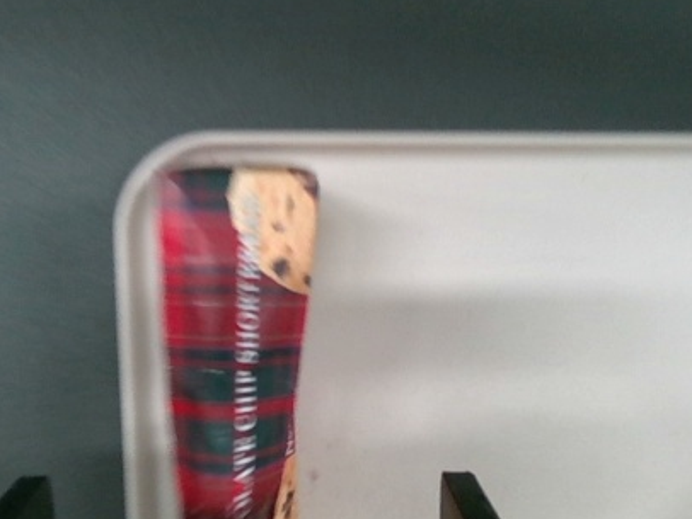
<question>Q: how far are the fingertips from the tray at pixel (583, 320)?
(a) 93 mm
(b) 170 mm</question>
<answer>(b) 170 mm</answer>
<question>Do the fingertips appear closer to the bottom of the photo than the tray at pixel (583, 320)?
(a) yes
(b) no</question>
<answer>(a) yes</answer>
